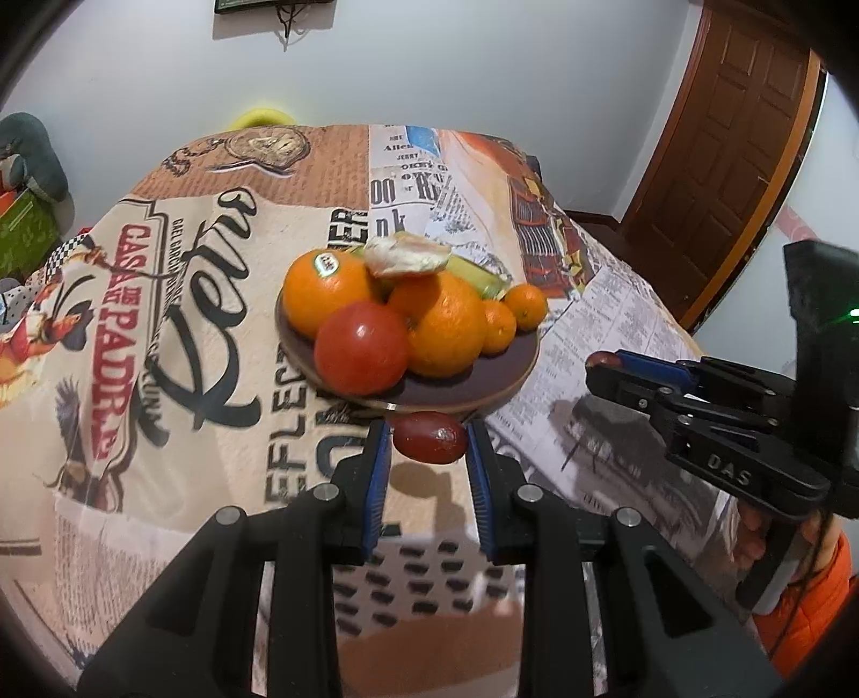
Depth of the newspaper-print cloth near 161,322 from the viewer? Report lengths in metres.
Approximately 0.177 m.
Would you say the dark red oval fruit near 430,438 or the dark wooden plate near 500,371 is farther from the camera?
The dark wooden plate, I'd say.
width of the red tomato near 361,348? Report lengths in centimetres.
About 4.7 cm.
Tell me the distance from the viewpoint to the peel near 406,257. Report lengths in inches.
Its depth is about 5.8 in.
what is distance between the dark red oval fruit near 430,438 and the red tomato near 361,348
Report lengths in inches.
Best guess: 2.3 in.
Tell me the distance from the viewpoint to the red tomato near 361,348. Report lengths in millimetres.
The camera is 151 mm from the red tomato near 361,348.
